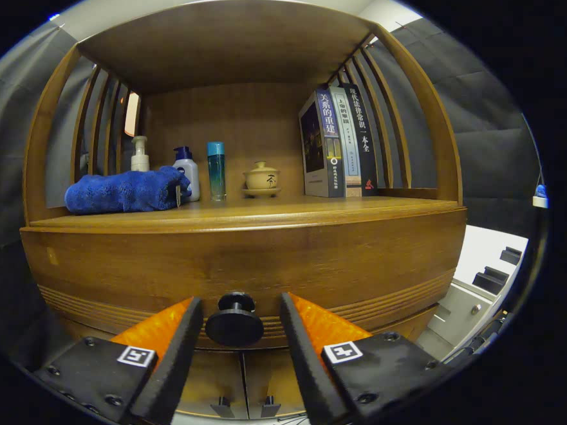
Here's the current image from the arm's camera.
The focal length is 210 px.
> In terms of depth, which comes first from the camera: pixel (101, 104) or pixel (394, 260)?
pixel (394, 260)
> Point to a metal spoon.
not visible
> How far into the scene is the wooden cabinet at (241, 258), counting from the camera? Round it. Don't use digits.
sixteen centimetres
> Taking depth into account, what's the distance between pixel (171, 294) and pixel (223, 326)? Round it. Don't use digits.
seven centimetres
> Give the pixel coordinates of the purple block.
not in view
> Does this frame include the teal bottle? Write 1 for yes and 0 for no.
1
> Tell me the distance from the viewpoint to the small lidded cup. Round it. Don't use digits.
forty-five centimetres
